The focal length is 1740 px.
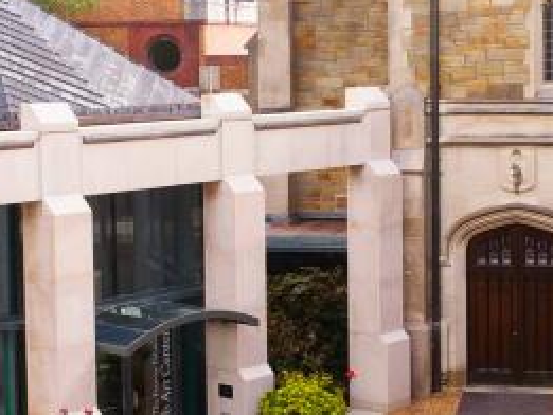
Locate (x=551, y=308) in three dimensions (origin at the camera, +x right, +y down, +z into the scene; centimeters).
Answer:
(420, 154, 2707)

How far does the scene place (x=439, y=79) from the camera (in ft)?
87.4

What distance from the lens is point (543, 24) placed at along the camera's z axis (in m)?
26.6

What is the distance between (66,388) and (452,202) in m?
8.36

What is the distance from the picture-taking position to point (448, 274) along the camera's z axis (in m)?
27.0

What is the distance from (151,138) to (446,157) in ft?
20.6

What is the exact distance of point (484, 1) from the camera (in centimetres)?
2651

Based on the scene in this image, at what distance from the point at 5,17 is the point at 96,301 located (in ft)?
14.1

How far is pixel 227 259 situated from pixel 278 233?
7.01 metres

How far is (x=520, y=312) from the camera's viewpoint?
2721cm

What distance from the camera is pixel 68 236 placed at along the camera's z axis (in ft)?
67.3

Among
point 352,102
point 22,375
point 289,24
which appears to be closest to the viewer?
point 22,375

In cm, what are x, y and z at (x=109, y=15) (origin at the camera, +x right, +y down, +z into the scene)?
(-557, -640, 5768)

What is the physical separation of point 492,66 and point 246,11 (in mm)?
36462

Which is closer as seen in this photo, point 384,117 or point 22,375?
point 22,375

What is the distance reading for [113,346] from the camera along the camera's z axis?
2173 centimetres

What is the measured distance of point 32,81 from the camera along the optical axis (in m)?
22.7

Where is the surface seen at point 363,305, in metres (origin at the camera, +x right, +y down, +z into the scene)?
(1.28, 1.46, 25.95)

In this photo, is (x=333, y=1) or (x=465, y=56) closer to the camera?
(x=465, y=56)

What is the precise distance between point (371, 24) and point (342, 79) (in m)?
1.13

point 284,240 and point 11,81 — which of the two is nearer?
point 11,81

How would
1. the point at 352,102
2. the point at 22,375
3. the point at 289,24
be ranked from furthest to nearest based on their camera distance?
the point at 289,24 > the point at 352,102 > the point at 22,375

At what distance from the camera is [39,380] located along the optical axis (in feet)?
67.5
